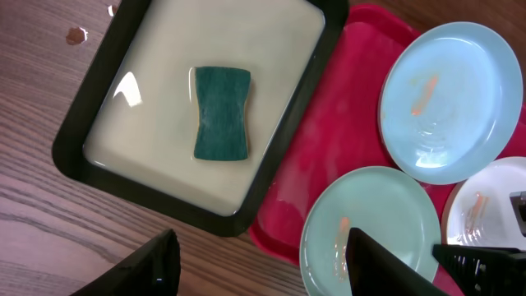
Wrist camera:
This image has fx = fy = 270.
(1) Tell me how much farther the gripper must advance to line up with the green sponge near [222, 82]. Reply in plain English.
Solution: Along the gripper's pointing direction, the green sponge near [222, 82] lies ahead of the fingertips by 0.183 m.
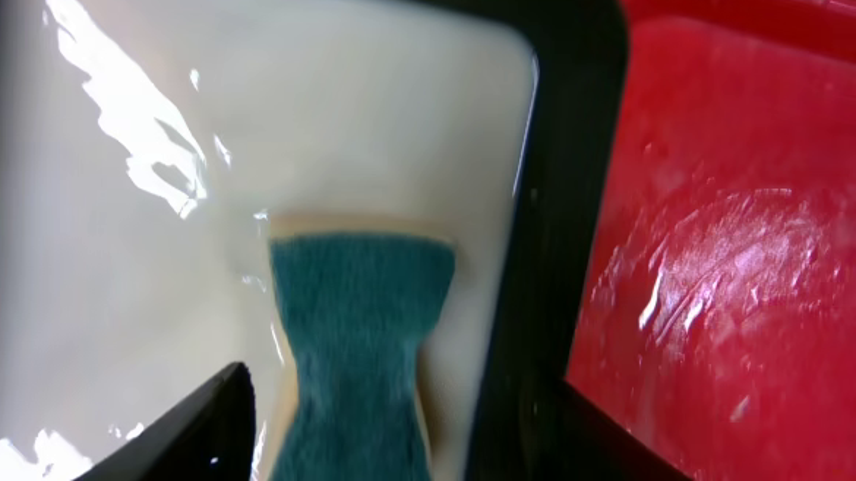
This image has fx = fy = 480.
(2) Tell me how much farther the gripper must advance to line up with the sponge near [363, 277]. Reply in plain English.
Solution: Along the gripper's pointing direction, the sponge near [363, 277] lies ahead of the fingertips by 0.041 m.
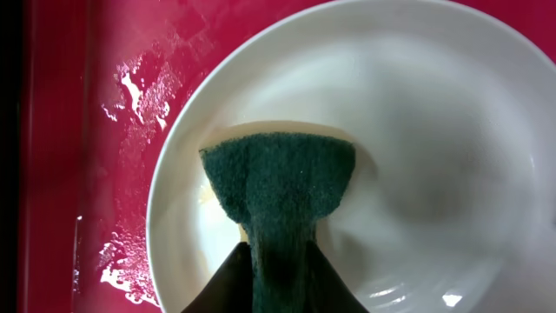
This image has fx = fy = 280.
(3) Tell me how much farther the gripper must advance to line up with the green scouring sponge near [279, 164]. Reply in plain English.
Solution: Along the gripper's pointing direction, the green scouring sponge near [279, 164] lies ahead of the fingertips by 0.014 m.
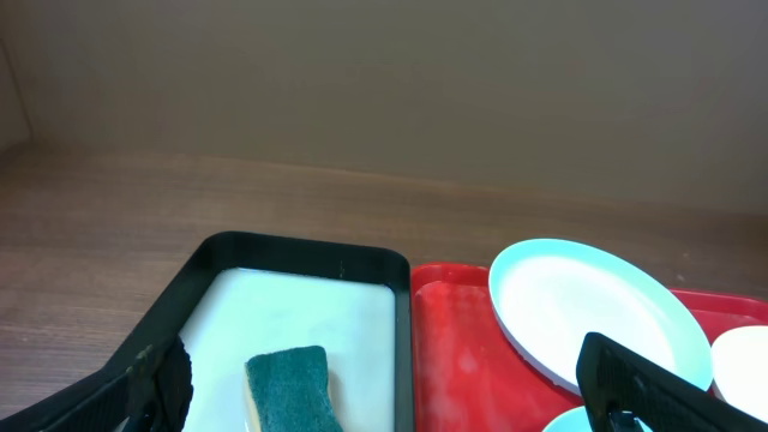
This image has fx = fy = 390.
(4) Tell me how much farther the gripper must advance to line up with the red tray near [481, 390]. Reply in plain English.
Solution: Along the gripper's pointing direction, the red tray near [481, 390] lies ahead of the fingertips by 0.131 m.
